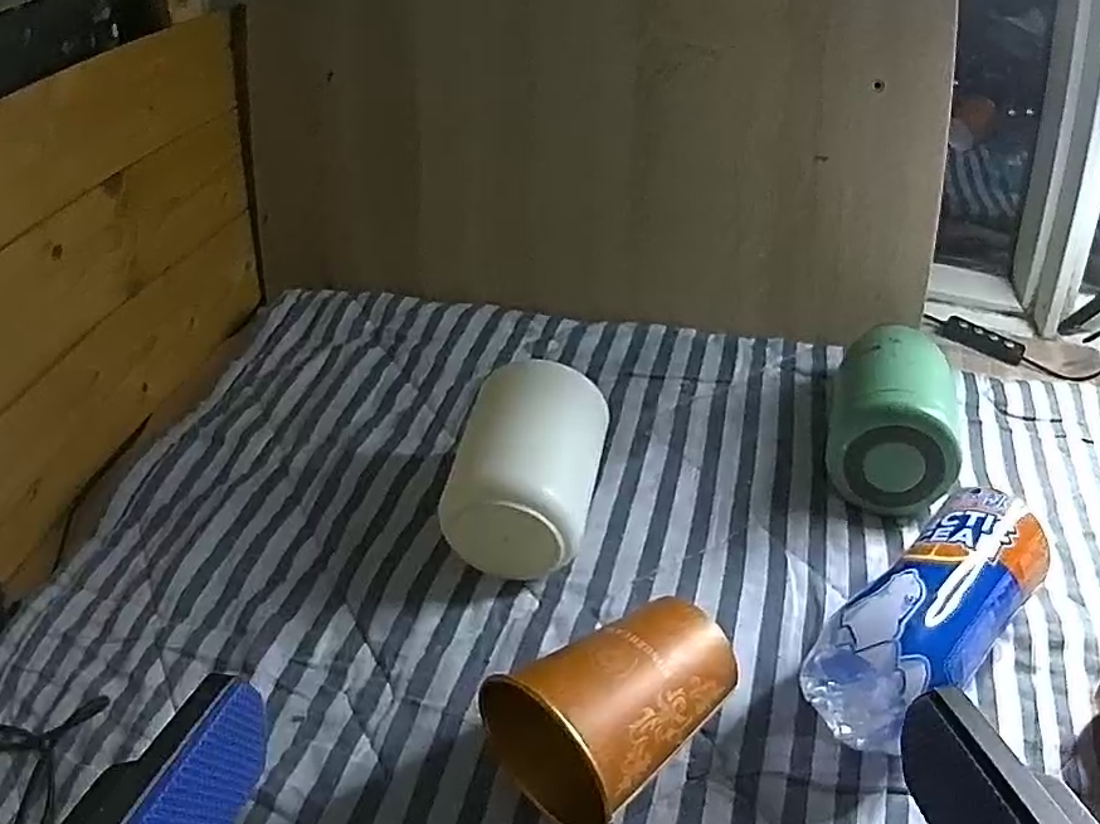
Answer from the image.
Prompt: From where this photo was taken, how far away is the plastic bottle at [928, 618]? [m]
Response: Approximately 0.282 metres.

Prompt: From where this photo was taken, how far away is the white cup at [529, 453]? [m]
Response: Approximately 0.371 metres.

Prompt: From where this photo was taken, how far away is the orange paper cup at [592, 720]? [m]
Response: Approximately 0.255 metres.

